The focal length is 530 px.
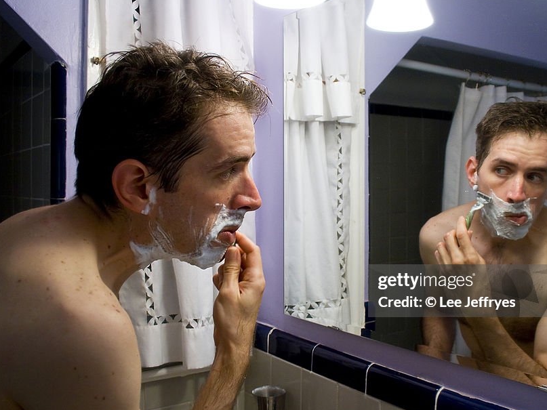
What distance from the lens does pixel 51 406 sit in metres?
0.64

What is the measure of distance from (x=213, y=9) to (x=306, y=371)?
92 cm

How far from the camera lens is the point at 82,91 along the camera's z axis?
4.15 ft

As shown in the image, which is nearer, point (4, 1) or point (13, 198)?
point (4, 1)

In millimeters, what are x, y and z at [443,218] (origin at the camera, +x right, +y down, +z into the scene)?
(289, 23, 881)

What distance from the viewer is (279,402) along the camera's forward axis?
1.18 metres

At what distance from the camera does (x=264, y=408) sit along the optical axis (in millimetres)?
1174

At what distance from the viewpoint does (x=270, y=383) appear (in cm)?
135

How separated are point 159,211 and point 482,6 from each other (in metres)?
0.61

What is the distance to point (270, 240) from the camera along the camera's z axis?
1433 millimetres

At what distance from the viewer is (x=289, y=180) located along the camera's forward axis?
4.23ft

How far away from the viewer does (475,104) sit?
822 mm

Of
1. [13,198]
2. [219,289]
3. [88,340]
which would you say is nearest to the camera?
[88,340]

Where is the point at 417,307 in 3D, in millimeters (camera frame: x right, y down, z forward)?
(256, 182, 921)

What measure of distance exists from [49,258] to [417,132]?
62cm

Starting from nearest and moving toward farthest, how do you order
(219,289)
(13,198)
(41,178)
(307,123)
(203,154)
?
(203,154)
(219,289)
(307,123)
(41,178)
(13,198)

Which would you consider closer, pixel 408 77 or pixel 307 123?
pixel 408 77

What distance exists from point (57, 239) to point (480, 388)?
0.69 m

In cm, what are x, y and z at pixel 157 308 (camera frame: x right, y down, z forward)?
(-28, 25, 129)

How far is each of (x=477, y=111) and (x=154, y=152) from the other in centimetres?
51

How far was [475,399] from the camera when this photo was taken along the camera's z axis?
0.83 meters

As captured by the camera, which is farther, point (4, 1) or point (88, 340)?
point (4, 1)

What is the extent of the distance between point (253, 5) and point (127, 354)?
1096mm
